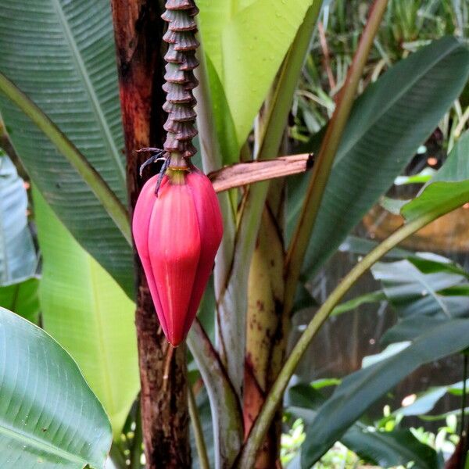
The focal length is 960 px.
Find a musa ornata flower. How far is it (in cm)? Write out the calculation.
Position in the image: (177, 244)
Edge pixels: (174, 345), (182, 159)
Apparent span = √((182 − 174)² + (345 − 159)²) = 186 px
Real span ≈ 17.9 cm
Distance = focal length × real span / apparent span = 960 × 17.9 / 186 = 92.4 cm
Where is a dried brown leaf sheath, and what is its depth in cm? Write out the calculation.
Position in the image: (259, 171)
Edge pixels: (211, 180), (313, 159)
Apparent span = √((313 − 211)² + (180 − 159)²) = 104 px
Real span ≈ 11.3 cm
Distance = focal length × real span / apparent span = 960 × 11.3 / 104 = 104.3 cm
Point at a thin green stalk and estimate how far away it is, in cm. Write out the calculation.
Position in the image: (310, 335)
Edge pixels: (238, 467), (430, 213)
Apparent span = √((430 − 238)² + (467 − 213)²) = 318 px
Real span ≈ 44.5 cm
Distance = focal length × real span / apparent span = 960 × 44.5 / 318 = 134.3 cm
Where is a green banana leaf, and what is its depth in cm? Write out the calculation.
Position in the image: (87, 316)
Edge pixels: (36, 192), (118, 436)
Apparent span = √((118 − 36)² + (436 − 192)²) = 257 px
Real span ≈ 43.9 cm
Distance = focal length × real span / apparent span = 960 × 43.9 / 257 = 164.0 cm
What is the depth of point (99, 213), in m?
1.44
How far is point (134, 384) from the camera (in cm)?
162.9
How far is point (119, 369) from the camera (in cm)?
163.0
